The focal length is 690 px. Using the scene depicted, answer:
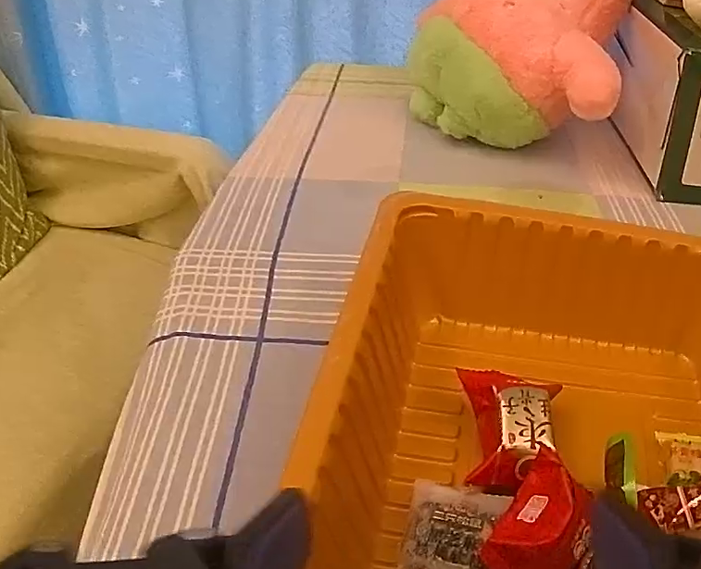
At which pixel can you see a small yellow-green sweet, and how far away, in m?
(690, 457), 0.292 m

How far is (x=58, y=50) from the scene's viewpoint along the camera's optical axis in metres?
1.162

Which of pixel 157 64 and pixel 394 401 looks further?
pixel 157 64

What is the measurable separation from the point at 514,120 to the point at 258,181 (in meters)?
0.206

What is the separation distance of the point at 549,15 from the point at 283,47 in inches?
22.70

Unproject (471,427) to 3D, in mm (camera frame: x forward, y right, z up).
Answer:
(332, 59, -71)

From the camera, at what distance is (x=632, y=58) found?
55.7 cm

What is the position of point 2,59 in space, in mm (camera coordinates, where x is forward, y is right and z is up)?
(1174, -687, 439)

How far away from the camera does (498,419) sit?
11.62 inches

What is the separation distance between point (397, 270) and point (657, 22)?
0.338 metres

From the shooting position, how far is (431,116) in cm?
58.8

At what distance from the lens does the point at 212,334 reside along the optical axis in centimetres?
38.7

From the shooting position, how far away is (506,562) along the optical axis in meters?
0.237

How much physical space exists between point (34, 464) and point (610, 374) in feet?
2.175

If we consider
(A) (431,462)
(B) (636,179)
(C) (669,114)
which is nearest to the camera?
(A) (431,462)

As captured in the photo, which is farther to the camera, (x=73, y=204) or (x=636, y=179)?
(x=73, y=204)

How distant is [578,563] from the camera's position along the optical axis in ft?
0.797

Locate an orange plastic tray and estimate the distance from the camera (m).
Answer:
[547,249], 0.363 m

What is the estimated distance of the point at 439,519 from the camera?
26.4cm

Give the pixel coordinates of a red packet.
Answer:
[537, 537]
